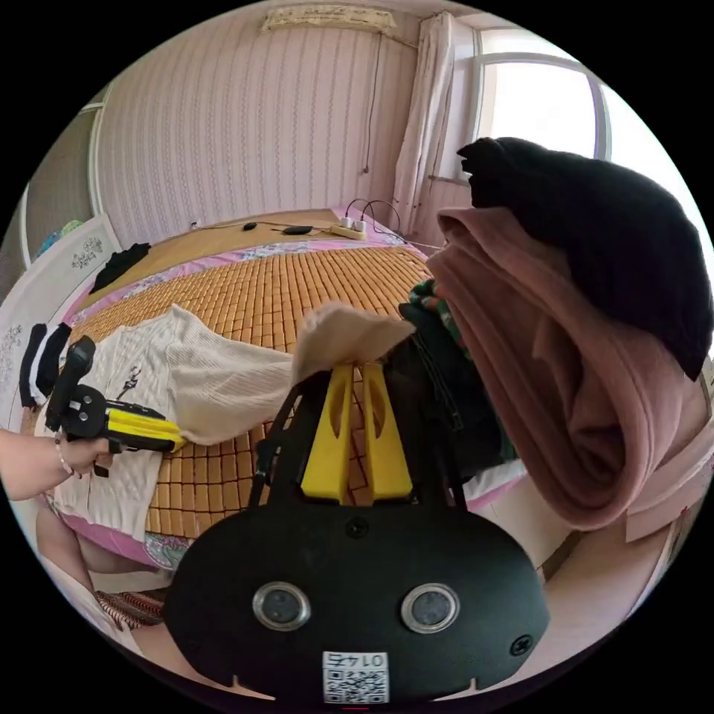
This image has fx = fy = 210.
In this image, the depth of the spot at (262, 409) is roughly 30.5 cm.
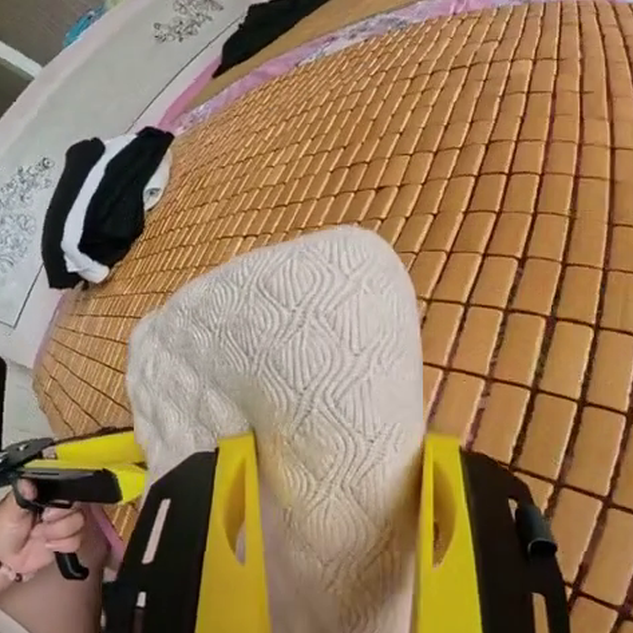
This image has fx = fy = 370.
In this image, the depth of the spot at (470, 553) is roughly 6.3 cm.
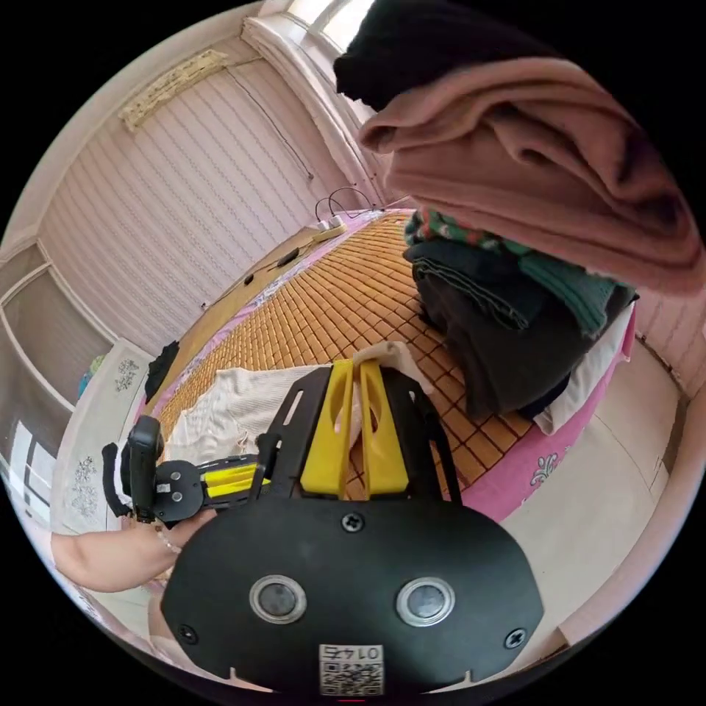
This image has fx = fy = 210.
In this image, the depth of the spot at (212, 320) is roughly 119.3 cm.
